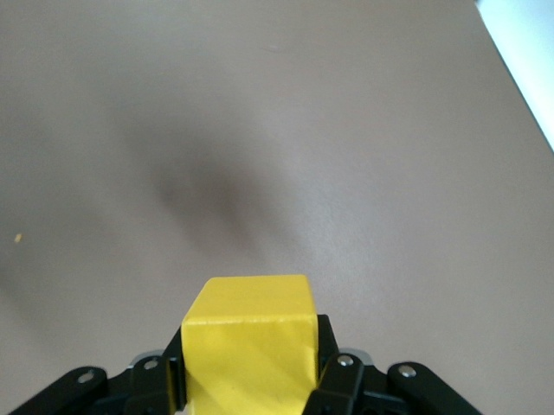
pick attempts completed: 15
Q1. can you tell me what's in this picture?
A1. a yellow block sits between the black fingers of a gripper, with a plain grayish surface behind it.

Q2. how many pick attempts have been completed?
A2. 15 pick attempts

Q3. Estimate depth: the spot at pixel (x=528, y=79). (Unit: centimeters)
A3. 32.2

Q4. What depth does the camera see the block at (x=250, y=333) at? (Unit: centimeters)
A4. 12.1

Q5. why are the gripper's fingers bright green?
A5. they're not green, they're black

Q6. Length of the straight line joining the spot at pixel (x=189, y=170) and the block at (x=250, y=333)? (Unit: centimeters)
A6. 22.4

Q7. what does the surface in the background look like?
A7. it's a plain, smooth grayish surface with a dark blurry shadow on it.

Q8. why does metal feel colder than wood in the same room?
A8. metal conducts heat away from your skin faster than wood does.

